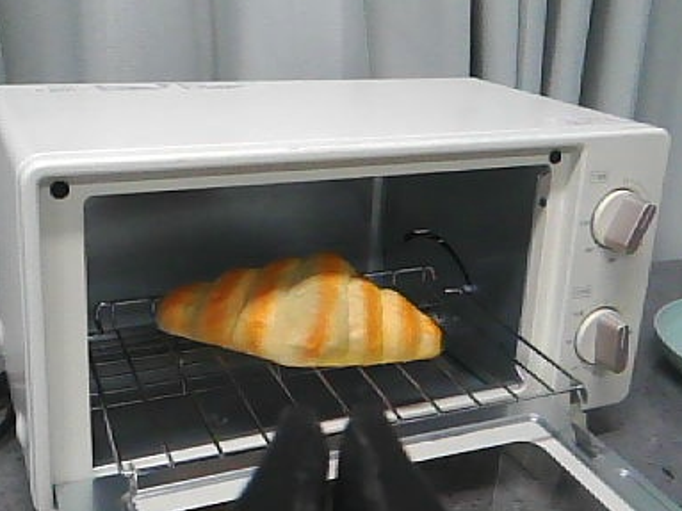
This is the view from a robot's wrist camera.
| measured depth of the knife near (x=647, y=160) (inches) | Not in view. |
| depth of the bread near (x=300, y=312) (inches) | 17.7 |
